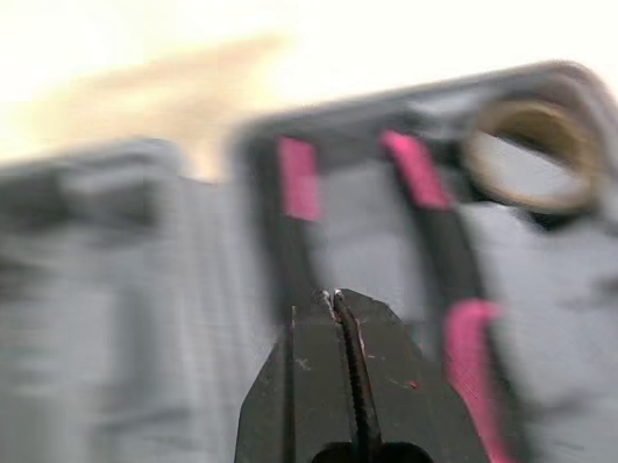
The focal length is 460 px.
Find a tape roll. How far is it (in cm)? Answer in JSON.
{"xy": [533, 122], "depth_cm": 14.0}
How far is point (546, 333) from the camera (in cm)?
11.6
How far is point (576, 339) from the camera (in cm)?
11.5
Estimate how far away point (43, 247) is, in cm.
13.3
